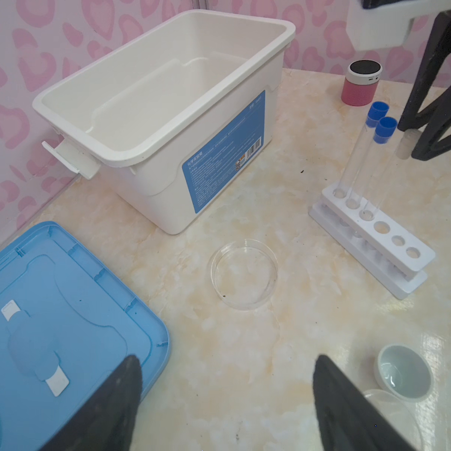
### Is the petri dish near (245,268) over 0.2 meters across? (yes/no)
No

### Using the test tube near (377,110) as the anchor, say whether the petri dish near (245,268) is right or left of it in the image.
left

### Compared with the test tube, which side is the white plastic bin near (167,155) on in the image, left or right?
left

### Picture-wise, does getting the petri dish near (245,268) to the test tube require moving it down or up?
up

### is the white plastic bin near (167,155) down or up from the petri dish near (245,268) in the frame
up

